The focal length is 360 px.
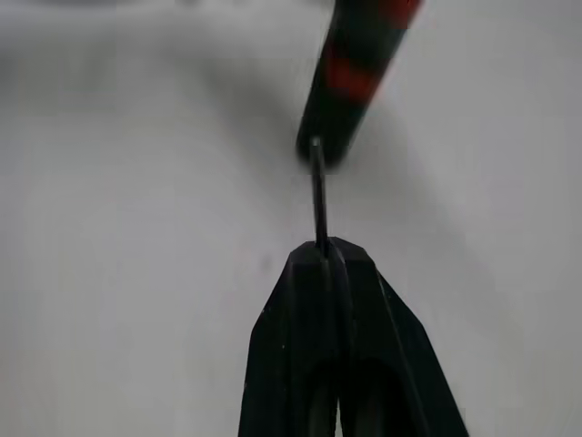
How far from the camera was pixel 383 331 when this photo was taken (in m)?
0.061

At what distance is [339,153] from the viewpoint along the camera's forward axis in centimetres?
22.1

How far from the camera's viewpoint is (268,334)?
6.4cm

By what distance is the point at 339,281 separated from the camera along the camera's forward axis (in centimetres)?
7.4

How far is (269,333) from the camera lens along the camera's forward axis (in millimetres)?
64

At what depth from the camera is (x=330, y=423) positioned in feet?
0.202

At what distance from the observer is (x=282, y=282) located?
0.078 meters

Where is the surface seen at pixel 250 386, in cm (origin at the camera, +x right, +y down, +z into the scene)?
(-0.5, 2.6, 5.7)

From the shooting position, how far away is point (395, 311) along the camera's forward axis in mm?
66

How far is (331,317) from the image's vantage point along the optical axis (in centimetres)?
6.6

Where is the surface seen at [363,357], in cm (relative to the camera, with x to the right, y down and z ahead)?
(1.2, 2.2, 5.7)
